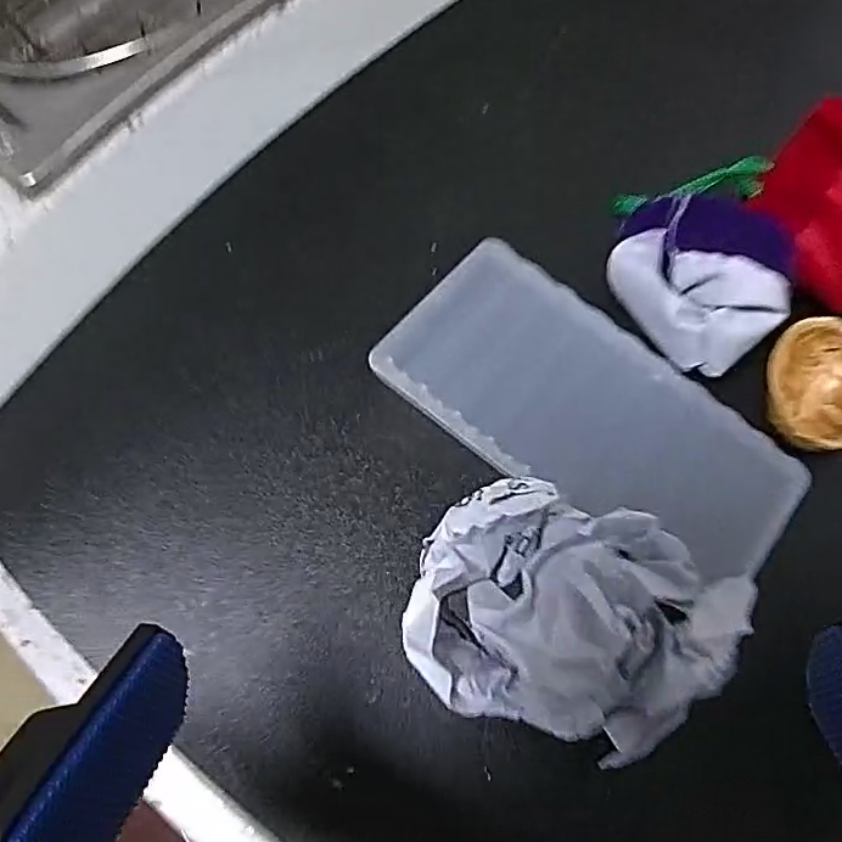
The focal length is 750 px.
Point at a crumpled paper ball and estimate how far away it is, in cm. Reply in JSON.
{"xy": [567, 619], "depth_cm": 12.8}
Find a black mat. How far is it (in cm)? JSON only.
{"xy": [251, 413], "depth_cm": 18.8}
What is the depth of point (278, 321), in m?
0.198
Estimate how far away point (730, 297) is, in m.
0.172
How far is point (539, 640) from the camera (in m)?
0.128
